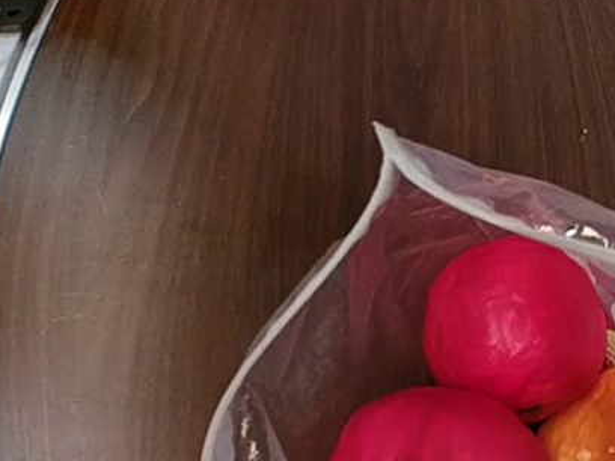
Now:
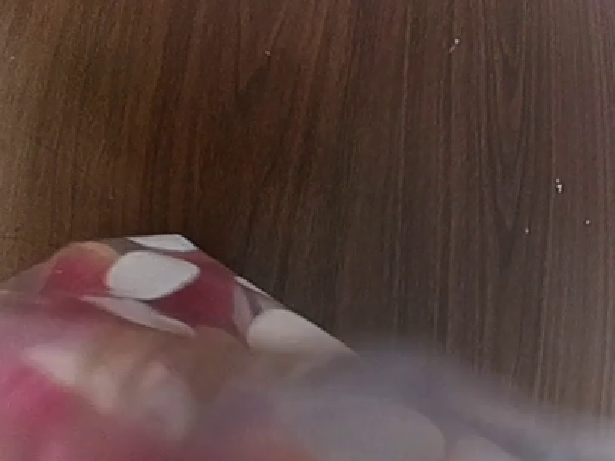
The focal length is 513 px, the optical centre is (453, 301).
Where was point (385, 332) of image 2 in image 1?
hidden
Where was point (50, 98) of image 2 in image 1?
[257, 207]
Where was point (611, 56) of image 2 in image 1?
out of view
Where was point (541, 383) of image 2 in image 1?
out of view
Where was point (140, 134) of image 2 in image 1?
[332, 232]
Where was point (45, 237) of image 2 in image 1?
[261, 309]
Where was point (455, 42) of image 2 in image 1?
[583, 132]
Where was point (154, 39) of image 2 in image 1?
[334, 159]
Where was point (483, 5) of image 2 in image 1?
[602, 95]
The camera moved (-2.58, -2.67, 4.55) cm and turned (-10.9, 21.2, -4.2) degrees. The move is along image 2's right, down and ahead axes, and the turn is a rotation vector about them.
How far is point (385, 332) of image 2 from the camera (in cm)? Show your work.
Match in image 1: hidden, so can't triangulate
Estimated depth ≈ 28.8 cm
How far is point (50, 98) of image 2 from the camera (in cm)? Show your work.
Match in image 1: (257, 207)
Lens distortion: too large to triangulate
Estimated depth ≈ 16.1 cm
